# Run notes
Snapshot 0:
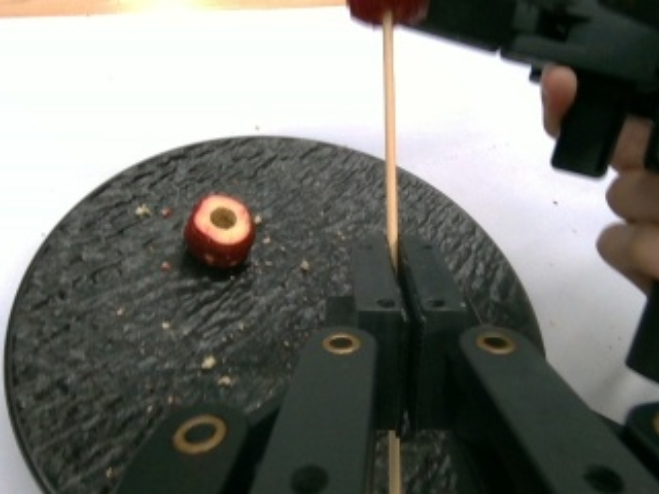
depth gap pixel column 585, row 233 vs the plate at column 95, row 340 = 128 mm.
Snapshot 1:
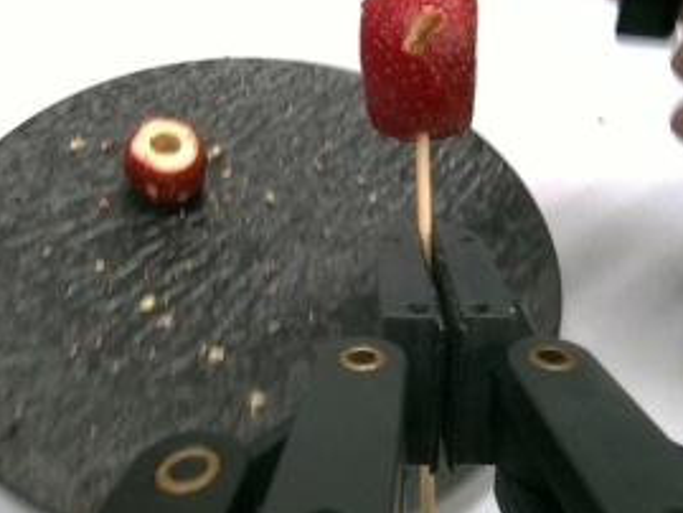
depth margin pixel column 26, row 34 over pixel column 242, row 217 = 78 mm.
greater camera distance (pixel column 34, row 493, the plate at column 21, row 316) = The plate at column 21, row 316.
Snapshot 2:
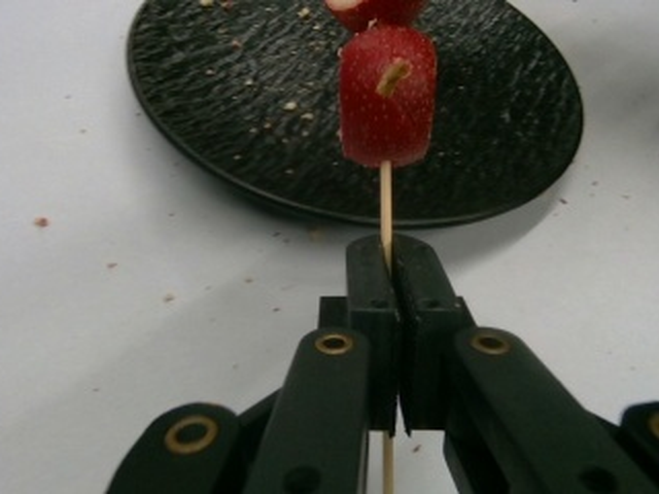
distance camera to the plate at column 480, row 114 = 208 mm.
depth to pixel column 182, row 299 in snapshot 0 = 184 mm.
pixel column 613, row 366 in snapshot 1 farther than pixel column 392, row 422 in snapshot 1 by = 134 mm.
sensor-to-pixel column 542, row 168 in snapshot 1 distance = 264 mm.
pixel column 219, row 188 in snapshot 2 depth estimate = 179 mm.
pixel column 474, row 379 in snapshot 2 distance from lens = 63 mm.
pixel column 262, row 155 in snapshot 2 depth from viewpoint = 169 mm.
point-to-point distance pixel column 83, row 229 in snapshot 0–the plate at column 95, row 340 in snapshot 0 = 50 mm.
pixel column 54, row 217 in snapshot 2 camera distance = 163 mm.
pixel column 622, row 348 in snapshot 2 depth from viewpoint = 160 mm.
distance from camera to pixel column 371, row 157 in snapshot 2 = 100 mm.
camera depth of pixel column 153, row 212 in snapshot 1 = 207 mm.
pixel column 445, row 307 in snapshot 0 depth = 68 mm.
